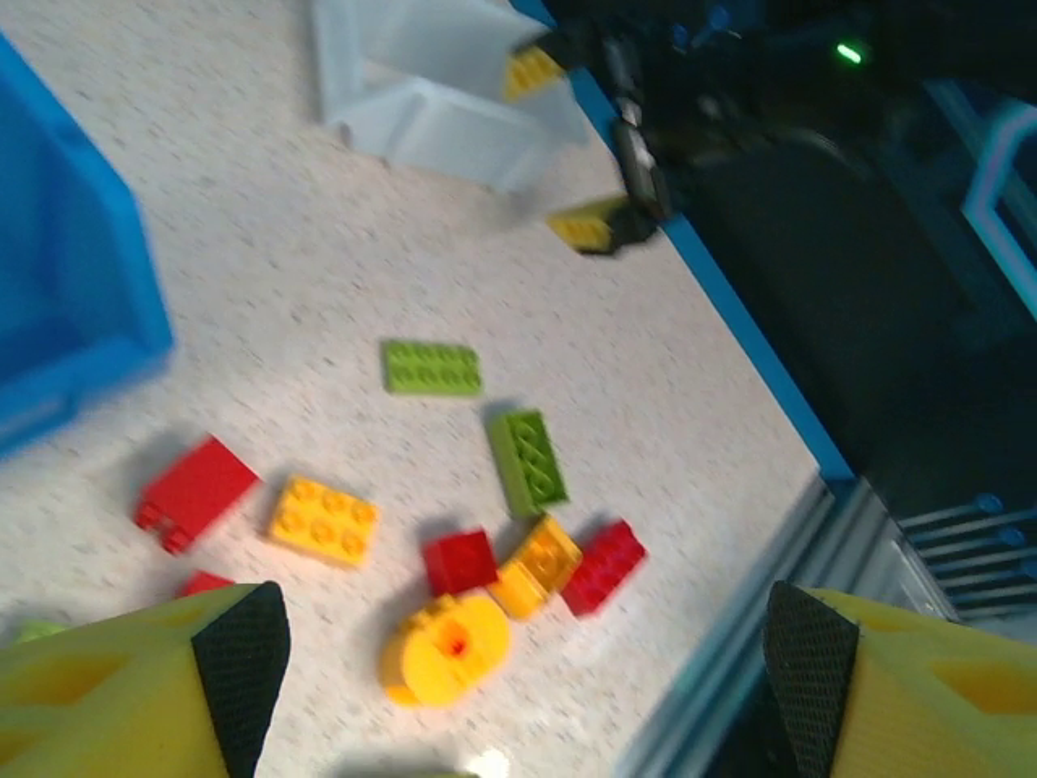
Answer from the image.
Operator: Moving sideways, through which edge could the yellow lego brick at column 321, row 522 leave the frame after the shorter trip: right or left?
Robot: left
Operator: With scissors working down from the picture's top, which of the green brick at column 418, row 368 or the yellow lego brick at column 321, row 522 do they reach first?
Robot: the green brick
